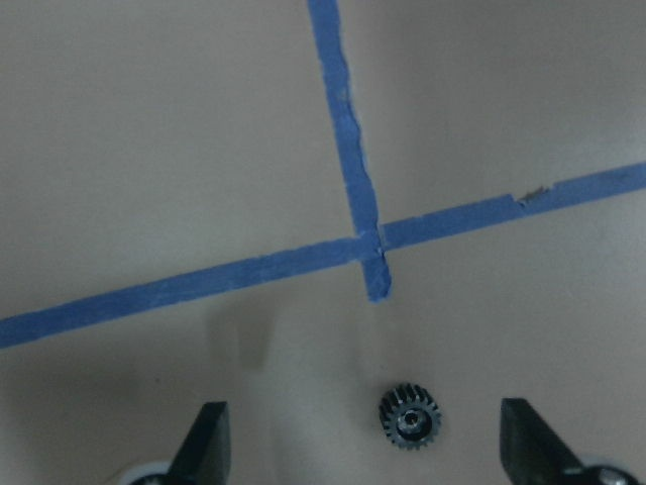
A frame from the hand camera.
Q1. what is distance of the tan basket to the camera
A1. I don't see the tan basket anywhere in the frame.

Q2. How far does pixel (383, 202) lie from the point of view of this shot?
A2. 0.17 m

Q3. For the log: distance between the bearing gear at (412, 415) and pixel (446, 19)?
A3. 0.14 m

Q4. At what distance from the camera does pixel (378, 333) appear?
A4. 0.18 m

